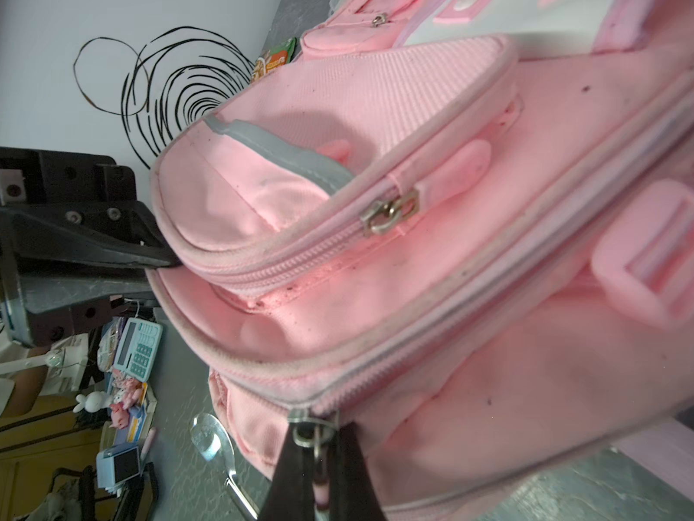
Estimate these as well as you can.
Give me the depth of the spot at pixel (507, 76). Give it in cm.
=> 9.1 cm
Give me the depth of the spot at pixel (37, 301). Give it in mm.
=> 130 mm
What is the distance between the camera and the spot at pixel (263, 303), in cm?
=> 10.9 cm
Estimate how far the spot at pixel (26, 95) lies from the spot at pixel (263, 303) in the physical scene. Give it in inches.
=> 26.8 in
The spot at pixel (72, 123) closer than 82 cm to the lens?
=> yes
